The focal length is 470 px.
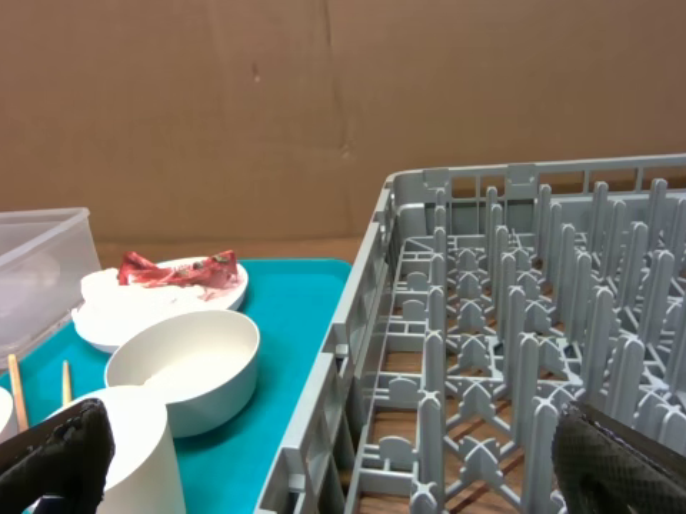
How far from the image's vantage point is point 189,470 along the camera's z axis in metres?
0.315

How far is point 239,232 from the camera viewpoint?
0.696 metres

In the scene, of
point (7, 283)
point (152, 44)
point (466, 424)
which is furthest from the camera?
point (152, 44)

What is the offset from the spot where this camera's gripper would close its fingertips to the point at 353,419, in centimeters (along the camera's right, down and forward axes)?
(1.0, 7.3, 21.2)

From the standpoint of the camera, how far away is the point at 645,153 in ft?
1.724

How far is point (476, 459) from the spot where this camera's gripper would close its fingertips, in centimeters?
20.6

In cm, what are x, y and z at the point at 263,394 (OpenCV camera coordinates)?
(-6.4, 11.2, 37.6)

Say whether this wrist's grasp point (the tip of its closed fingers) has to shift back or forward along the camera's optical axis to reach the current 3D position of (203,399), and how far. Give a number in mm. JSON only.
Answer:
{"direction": "forward", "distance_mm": 219}

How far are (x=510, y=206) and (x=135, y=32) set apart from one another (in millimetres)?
523

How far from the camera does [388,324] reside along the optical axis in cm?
41.8

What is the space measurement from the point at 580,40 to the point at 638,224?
8.99 inches

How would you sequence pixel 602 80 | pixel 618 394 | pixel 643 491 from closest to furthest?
pixel 643 491 → pixel 618 394 → pixel 602 80

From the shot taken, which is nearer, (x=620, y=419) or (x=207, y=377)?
(x=620, y=419)

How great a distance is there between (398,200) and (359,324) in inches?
10.51

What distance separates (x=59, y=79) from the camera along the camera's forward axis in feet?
2.130

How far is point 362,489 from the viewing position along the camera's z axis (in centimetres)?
28.4

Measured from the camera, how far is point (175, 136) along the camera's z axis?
0.647 metres

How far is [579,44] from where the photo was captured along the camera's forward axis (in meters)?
0.492

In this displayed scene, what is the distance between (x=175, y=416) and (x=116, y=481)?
0.344 ft

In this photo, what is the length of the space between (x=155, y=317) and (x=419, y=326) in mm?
267

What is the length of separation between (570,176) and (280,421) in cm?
41.1

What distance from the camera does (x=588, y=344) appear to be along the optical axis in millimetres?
316

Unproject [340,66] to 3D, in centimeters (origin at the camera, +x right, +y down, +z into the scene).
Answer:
(-0.3, -22.9, 55.4)

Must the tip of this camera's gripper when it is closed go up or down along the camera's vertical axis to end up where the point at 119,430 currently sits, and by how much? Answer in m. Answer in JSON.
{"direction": "down", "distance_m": 0.058}

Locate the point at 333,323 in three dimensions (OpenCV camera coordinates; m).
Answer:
(-0.006, 0.040, 0.280)

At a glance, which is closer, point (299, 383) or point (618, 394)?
point (618, 394)

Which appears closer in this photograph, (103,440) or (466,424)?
(103,440)
